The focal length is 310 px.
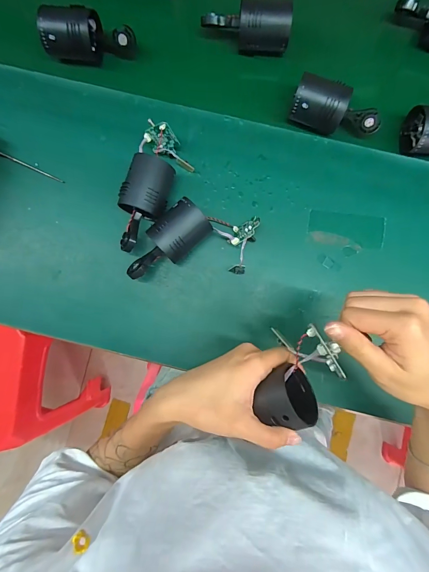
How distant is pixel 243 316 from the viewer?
40.9 centimetres

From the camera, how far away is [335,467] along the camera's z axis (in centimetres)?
27.8

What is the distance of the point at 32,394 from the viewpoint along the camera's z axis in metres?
0.714

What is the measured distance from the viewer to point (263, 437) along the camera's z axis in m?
0.242

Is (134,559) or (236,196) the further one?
(236,196)

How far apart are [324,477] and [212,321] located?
21.1 cm

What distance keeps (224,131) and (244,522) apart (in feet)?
1.419

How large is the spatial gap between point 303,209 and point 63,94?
0.370 m

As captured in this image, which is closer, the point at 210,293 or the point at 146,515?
the point at 146,515

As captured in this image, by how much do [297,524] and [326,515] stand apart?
0.89 inches

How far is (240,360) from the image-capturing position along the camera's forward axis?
0.904 feet

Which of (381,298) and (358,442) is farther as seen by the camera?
(358,442)

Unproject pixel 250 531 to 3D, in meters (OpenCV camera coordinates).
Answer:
(0.025, 0.169, 0.212)

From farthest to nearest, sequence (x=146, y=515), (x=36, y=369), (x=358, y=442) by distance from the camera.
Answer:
(x=358, y=442), (x=36, y=369), (x=146, y=515)

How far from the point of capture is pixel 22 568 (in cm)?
19.3

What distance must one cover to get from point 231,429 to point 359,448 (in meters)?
1.101

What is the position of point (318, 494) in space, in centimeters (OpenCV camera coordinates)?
(8.3, 16.7, 24.7)

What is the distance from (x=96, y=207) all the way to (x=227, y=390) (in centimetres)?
30.7

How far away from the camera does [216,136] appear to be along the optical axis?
425mm

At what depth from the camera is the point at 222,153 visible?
0.424 m

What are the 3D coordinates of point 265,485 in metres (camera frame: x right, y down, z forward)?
(0.041, 0.159, 0.246)

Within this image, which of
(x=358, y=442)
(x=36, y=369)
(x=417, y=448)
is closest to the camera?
(x=417, y=448)

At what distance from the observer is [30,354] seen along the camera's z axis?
0.700 m
